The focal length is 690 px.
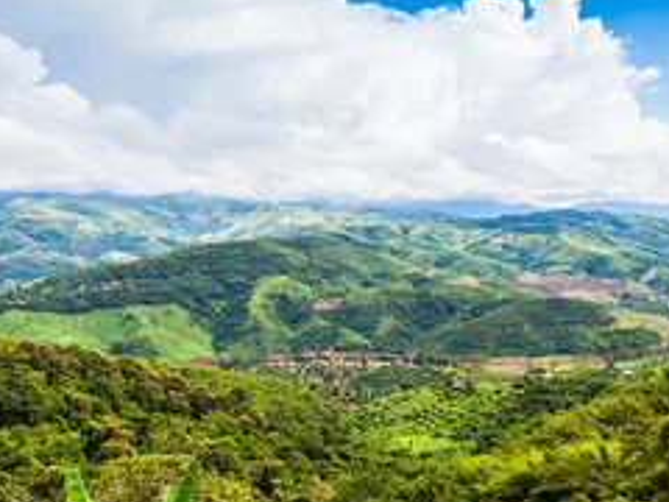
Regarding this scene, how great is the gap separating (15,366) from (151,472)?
27.4 metres

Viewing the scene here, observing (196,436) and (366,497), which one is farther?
(196,436)

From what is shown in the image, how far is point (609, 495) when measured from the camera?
2618cm

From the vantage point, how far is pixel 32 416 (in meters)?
32.8

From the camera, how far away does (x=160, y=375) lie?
54387 millimetres

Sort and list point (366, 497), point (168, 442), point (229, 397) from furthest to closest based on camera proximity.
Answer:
point (229, 397)
point (168, 442)
point (366, 497)

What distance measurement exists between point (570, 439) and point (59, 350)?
3366 centimetres

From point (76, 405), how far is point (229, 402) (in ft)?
57.3

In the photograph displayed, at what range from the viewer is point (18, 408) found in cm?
3262

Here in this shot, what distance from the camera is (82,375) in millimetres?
44482

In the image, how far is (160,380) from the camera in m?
51.6

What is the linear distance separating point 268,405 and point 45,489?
50716 mm

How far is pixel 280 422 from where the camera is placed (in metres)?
57.0

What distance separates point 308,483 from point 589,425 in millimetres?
20276

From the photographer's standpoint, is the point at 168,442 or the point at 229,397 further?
the point at 229,397

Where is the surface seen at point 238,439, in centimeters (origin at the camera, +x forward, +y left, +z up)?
(4072, 572, -1166)

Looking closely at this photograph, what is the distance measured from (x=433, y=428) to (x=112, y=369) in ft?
132

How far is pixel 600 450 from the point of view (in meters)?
32.2

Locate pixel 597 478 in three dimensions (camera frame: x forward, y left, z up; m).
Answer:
(29.09, -11.96, -10.39)

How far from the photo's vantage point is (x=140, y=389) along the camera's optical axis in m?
47.0

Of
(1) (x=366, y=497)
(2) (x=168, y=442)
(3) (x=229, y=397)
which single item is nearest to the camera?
(1) (x=366, y=497)

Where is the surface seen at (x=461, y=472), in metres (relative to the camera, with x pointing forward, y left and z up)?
(40.20, -7.88, -13.83)
